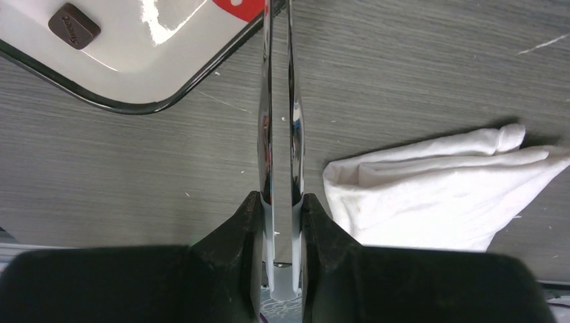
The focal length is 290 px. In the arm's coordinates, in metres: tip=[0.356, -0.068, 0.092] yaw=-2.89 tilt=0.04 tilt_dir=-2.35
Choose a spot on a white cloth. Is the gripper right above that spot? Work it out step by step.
White cloth: pixel (430, 194)
Spot straight below the gripper: (277, 103)
Gap right in the image ~ 0.130 m
Gap up in the image ~ -0.080 m
Image right, in the arm's axes = (cos(yaw), sin(yaw)) = (cos(-2.89), sin(-2.89)) = (-0.969, -0.249)
Image up, in the arm's axes = (-sin(yaw), cos(yaw)) = (0.249, -0.969)
Move = gap right * image right + gap up * image up = 0.130 * (-0.969, -0.249) + (-0.080) * (0.249, -0.969) = (-0.146, 0.045) m
Goal = tip + move = (0.356, -0.068) + (-0.146, 0.045) = (0.210, -0.023) m
Length of the move = sqrt((-0.146)**2 + 0.045**2) = 0.153 m
Lined up (within 0.02 m)? 0.153 >= 0.02, so no
